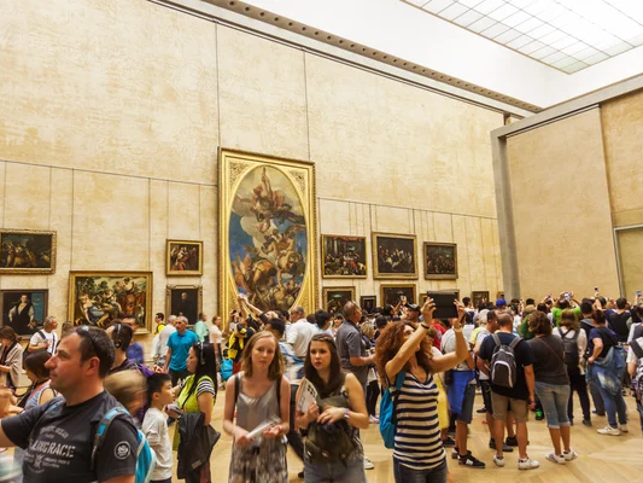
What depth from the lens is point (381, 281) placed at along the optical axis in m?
18.0

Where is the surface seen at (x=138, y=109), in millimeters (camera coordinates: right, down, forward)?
(-5465, -3933, 13677)

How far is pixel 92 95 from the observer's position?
12942mm

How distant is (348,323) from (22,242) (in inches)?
366

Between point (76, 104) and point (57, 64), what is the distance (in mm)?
1141

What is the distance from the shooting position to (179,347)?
7.68 metres

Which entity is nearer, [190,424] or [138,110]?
[190,424]

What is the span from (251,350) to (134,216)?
11295mm

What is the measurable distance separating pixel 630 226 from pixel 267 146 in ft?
40.8

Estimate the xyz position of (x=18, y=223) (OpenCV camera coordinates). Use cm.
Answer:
(-753, -43, 1133)

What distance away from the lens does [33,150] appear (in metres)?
11.8

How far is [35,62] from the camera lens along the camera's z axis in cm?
1217

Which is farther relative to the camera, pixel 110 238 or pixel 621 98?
pixel 621 98

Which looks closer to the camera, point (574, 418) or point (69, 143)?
point (574, 418)

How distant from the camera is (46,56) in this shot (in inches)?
486

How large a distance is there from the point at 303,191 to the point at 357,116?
14.4 ft

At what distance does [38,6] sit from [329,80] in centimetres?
982

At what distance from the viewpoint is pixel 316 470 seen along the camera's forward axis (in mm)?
2922

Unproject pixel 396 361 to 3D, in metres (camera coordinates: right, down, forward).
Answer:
(0.50, 0.81, 3.16)

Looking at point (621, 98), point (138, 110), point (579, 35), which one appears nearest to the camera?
point (138, 110)

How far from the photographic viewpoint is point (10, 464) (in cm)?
174

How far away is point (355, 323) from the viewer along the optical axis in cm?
619

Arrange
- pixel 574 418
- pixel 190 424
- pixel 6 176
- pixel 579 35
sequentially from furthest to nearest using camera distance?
pixel 579 35
pixel 6 176
pixel 574 418
pixel 190 424
